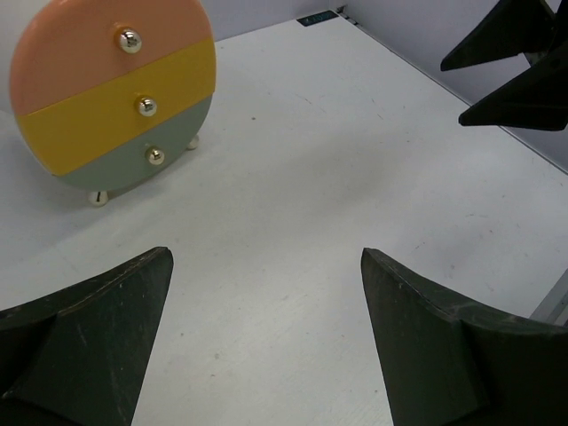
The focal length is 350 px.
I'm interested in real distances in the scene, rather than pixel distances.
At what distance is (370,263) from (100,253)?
37.8 cm

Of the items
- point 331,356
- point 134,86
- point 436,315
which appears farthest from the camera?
point 331,356

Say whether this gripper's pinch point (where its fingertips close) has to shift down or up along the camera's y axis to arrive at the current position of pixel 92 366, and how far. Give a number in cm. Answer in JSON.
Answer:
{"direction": "down", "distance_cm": 2.2}

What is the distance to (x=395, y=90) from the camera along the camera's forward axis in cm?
67.5

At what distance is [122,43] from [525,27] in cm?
37.5

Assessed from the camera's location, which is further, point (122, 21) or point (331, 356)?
point (331, 356)

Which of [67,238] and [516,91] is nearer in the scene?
[516,91]

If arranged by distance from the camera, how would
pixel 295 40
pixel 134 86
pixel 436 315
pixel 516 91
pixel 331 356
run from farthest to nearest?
pixel 295 40 > pixel 331 356 > pixel 134 86 > pixel 516 91 > pixel 436 315

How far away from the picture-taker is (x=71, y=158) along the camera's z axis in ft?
1.150

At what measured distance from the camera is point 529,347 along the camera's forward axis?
0.164ft

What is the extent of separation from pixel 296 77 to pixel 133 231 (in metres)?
0.417

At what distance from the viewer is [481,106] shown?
303 mm

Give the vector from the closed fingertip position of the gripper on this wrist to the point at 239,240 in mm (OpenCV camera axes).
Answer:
(-44, 15, 303)

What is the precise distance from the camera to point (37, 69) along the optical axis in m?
0.277

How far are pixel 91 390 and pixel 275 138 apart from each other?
50.4 centimetres

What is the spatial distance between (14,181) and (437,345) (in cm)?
54.4

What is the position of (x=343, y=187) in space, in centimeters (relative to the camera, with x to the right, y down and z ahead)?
(9.8, -4.3, 52.4)

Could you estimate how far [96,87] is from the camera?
1.051 feet

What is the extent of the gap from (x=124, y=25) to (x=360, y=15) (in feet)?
2.362

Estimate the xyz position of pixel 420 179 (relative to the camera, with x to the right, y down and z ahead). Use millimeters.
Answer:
(228, -59, 553)

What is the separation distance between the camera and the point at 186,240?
443 mm

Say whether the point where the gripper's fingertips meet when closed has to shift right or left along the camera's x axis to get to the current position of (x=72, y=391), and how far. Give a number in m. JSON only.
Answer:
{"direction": "left", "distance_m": 0.043}

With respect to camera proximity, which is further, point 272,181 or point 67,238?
point 272,181

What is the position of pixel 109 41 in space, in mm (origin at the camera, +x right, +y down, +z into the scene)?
(-147, -153, 302)

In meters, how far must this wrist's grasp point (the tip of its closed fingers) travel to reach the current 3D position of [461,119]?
0.265

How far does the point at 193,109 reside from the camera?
43.3 centimetres

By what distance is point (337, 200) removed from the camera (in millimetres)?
510
